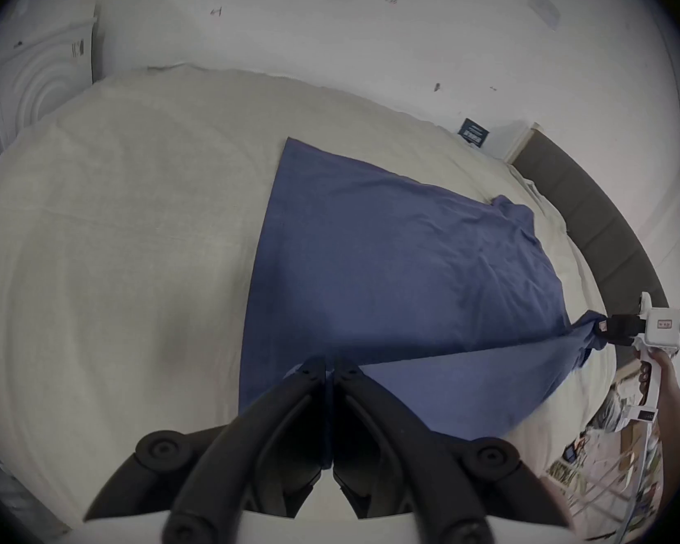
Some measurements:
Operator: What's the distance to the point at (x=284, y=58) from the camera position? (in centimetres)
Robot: 63.0 centimetres
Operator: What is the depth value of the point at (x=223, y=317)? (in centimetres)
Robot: 16.3 centimetres
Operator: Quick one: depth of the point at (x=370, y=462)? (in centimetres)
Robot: 6.4 centimetres
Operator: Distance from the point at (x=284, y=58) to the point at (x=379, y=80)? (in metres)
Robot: 0.402 metres
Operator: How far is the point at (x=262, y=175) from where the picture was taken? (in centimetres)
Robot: 26.3 centimetres
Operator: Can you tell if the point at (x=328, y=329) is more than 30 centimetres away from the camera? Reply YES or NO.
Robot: NO
